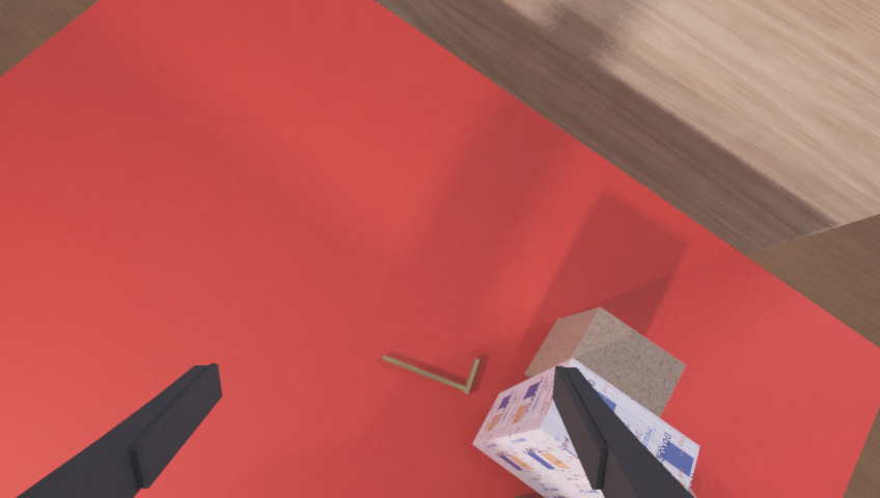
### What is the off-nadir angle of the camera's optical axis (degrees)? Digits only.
15

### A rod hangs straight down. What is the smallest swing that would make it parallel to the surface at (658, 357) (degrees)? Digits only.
90

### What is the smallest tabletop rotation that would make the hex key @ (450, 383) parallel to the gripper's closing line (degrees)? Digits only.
20

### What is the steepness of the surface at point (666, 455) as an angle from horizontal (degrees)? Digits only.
16

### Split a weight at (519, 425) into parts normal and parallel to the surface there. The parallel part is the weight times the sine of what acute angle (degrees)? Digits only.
90

